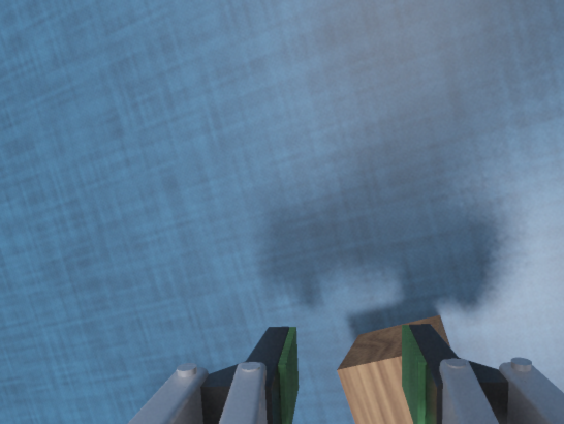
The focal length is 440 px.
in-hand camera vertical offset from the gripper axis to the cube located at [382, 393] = 0.016m down
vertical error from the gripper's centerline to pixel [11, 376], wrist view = 0.054m down
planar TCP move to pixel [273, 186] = 0.031m to the left, 0.053m up
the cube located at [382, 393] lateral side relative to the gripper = right
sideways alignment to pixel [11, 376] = 0.187m to the left
